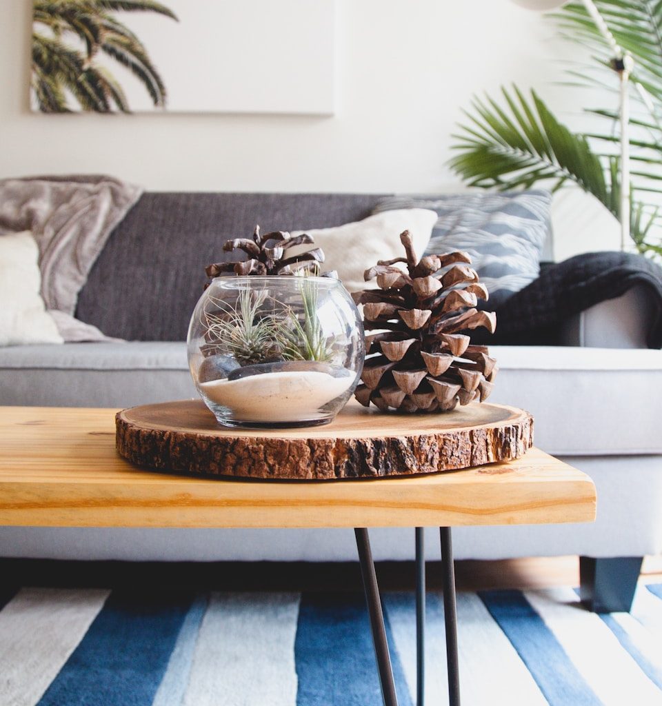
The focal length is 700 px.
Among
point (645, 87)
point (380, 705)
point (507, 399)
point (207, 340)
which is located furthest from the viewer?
point (645, 87)

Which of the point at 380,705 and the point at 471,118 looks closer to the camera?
the point at 380,705

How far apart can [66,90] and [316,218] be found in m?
1.06

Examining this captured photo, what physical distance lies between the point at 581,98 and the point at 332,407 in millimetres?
2082

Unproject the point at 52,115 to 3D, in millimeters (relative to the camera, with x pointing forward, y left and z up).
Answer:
(2332, 933, 797)

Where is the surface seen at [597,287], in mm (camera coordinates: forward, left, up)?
(1318, -505, 124)

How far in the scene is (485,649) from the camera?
40.3 inches

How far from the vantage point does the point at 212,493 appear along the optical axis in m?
0.49

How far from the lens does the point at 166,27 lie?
2.27 metres

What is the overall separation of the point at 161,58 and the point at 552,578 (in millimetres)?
1949

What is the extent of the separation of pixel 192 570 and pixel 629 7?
1965 millimetres

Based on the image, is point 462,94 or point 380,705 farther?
point 462,94

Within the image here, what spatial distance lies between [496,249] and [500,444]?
1164 mm

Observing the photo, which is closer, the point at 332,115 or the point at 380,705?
the point at 380,705

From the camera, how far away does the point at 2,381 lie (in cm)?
122

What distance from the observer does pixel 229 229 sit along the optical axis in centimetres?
187

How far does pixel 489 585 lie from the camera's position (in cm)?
128

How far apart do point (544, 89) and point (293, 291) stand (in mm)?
2052

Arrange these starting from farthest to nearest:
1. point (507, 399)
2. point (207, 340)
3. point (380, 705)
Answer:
point (507, 399)
point (380, 705)
point (207, 340)

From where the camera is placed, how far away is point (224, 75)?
2.26 m

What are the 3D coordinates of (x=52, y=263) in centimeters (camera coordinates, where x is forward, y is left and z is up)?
(179, 71, 23)

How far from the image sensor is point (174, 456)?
535 mm

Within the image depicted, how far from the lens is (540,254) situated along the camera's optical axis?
183cm
